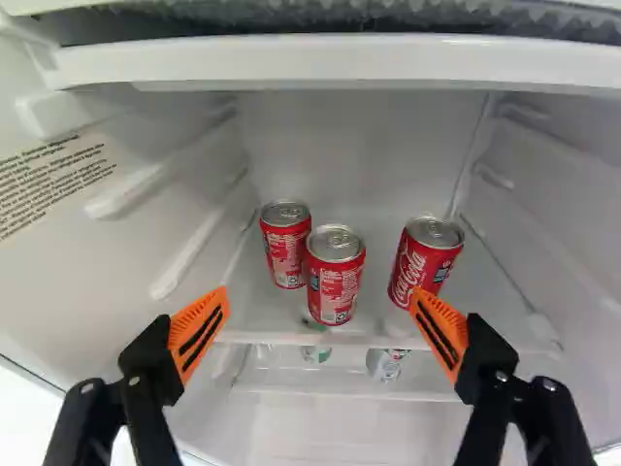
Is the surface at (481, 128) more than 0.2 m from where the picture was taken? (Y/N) Y
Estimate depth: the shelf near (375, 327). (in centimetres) approximately 29.2 cm
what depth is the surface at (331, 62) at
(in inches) approximately 4.1 in
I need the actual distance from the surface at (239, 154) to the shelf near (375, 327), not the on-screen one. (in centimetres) approximately 31.7 cm
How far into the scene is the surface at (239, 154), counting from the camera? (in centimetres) approximately 35.6 cm
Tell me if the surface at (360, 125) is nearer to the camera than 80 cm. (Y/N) Y
